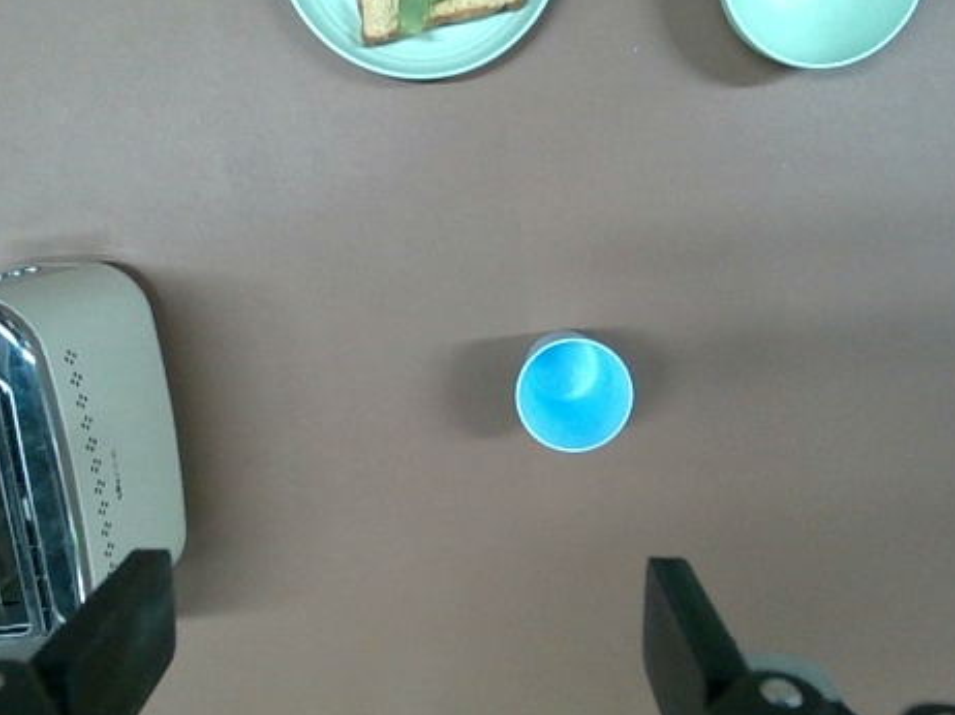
**Question:** In image terms, which way, left or right, should the gripper shift to go from the toaster over to the blue cup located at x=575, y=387?
**Answer:** right

**Question:** If the arm was aimed at the blue cup but stopped at the toaster, on which side of its target did it miss, left or right?
**Answer:** left

